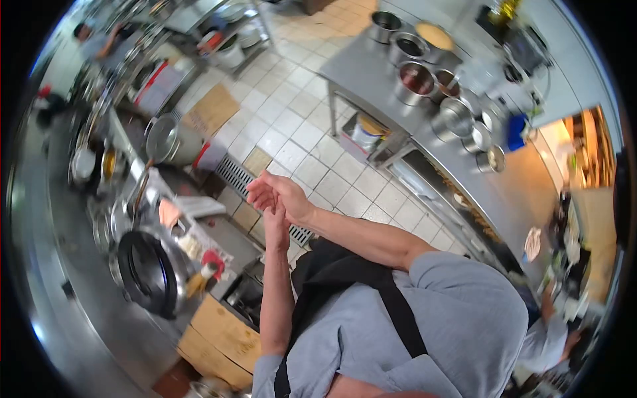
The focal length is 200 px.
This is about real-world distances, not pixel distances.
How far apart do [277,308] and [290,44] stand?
197.5cm

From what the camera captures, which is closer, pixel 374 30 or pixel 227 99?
pixel 374 30

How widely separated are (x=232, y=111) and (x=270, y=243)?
1.526 m

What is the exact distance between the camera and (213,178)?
154.6 centimetres

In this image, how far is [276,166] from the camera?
1529 mm

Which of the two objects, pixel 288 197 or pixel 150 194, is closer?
pixel 288 197

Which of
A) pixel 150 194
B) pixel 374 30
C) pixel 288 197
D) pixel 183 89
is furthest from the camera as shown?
pixel 183 89

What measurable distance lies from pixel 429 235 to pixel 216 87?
7.629 feet

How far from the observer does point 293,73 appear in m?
1.504

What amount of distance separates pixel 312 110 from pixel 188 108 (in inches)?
48.00

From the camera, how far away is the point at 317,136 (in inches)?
59.78

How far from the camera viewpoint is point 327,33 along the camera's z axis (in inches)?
62.21

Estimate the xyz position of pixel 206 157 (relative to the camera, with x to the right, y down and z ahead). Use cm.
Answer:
(-95.9, -35.5, 154.0)

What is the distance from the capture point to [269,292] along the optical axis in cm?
44.3

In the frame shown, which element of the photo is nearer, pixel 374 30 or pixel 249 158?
pixel 374 30

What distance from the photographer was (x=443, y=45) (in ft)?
1.871

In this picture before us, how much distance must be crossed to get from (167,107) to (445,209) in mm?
2546

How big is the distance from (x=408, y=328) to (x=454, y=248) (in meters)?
1.681

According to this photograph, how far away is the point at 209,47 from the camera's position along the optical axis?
3.356 ft

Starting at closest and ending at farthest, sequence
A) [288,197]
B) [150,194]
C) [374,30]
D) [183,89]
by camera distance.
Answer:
[288,197] → [374,30] → [150,194] → [183,89]

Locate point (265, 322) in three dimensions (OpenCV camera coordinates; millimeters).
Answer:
(-125, 291, 405)

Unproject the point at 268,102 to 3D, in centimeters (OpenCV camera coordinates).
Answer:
(-42.0, -80.2, 153.8)

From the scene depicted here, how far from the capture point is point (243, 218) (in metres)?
1.557
